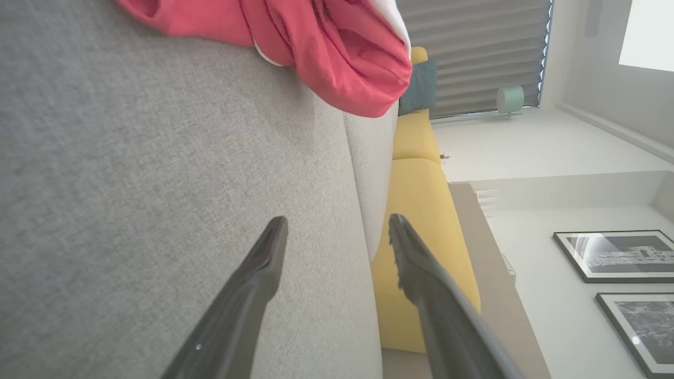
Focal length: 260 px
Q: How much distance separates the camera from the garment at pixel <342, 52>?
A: 183 millimetres
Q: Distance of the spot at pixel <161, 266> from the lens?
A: 110 millimetres
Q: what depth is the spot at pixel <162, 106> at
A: 111 millimetres
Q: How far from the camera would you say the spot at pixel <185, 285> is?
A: 120 millimetres
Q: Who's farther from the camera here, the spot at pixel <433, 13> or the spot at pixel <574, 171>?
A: The spot at pixel <433, 13>
